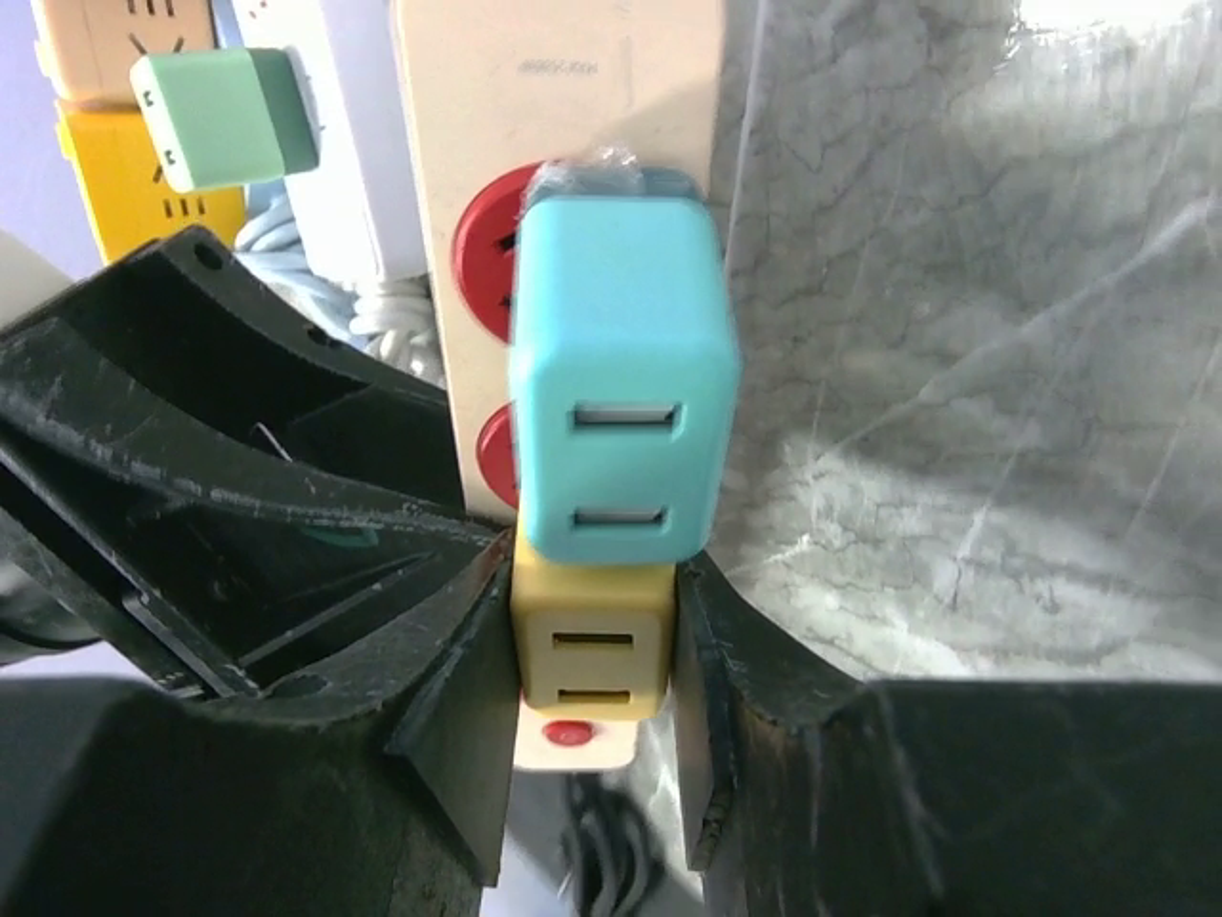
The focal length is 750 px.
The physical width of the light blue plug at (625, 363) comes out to 2.6 centimetres.
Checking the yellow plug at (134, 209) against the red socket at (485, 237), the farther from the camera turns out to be the yellow plug.
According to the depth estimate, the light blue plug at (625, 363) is 8.4 centimetres from the camera.
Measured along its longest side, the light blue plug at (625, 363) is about 5.0 centimetres.
